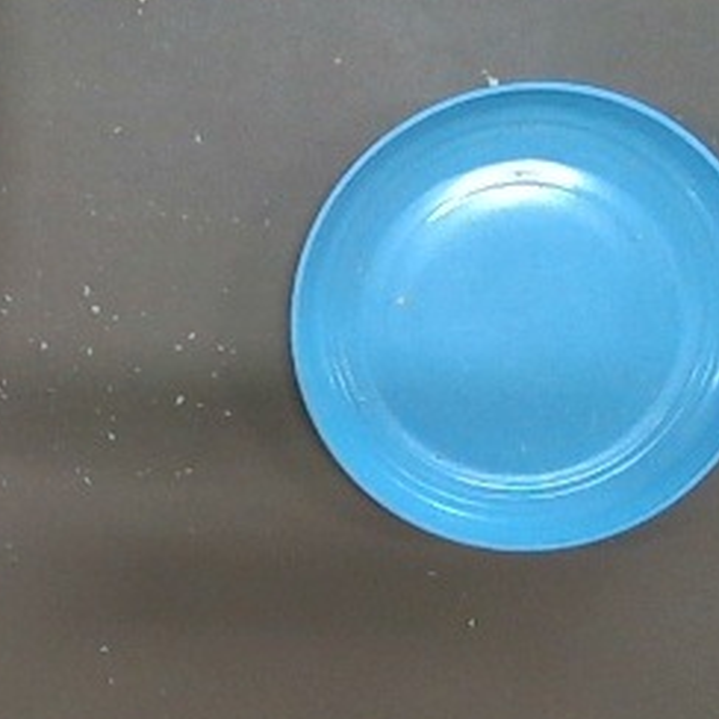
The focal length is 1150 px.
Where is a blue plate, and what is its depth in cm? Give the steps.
Pixel: (534, 319)
Edge pixels: (361, 488), (703, 146)
Size in the image = √((703 − 361)² + (488 − 146)²) = 484 px
Actual size ≈ 19.8 cm
Depth = focal length × actual size ÷ size in the image = 1150 × 19.8 ÷ 484 = 47.0 cm
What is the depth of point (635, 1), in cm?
47.6
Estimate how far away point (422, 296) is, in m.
0.499
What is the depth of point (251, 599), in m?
0.540
